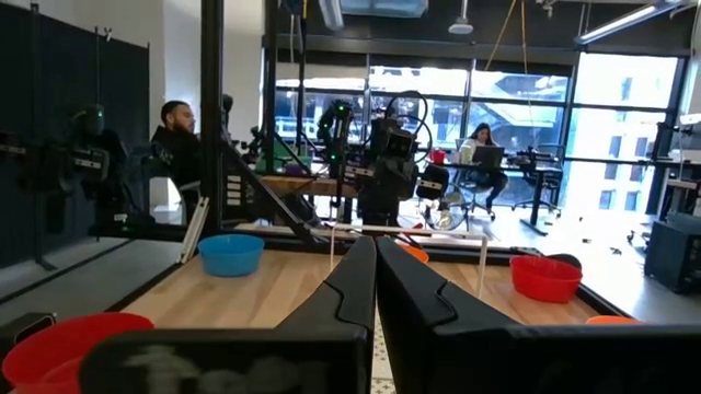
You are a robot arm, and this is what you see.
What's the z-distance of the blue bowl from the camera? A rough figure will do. It's about 61 cm away.
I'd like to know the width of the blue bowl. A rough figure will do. My estimate is 10 cm.
